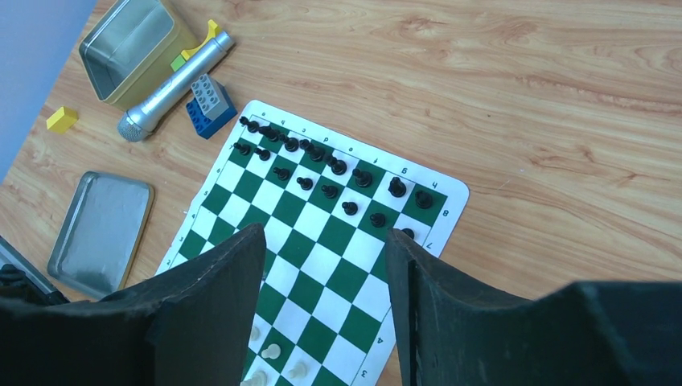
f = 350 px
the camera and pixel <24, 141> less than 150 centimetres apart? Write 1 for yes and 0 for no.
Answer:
1
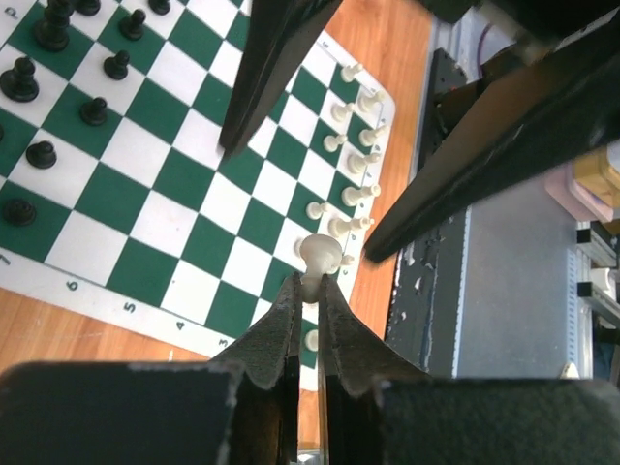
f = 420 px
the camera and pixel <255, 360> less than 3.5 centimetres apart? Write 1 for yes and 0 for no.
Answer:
0
